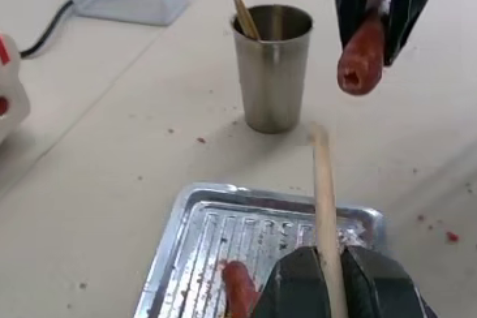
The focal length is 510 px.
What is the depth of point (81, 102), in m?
0.436
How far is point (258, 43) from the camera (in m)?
0.351
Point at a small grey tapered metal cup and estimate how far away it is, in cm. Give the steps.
Location: (273, 60)
Endpoints: (271, 5), (271, 132)
Span in the image = 132 - 5 = 127 px
Physical span ~ 9.3 cm
Depth = focal length * physical span / span in the image = 510 * 9.3 / 127 = 37.3 cm
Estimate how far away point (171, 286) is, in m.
0.294
